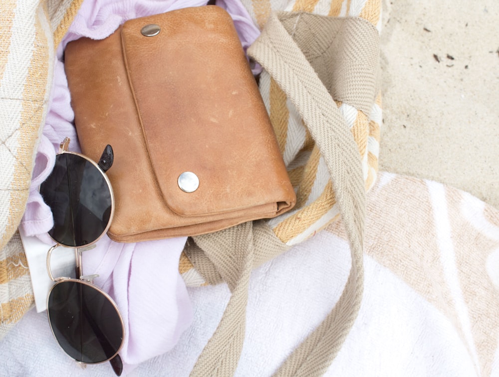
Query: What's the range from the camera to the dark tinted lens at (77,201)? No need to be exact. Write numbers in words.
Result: thirty-eight centimetres
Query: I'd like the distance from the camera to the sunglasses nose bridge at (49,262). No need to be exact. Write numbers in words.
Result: thirty-nine centimetres
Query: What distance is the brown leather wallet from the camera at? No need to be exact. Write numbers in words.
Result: thirty-nine centimetres
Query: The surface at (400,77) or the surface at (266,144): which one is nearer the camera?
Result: the surface at (266,144)
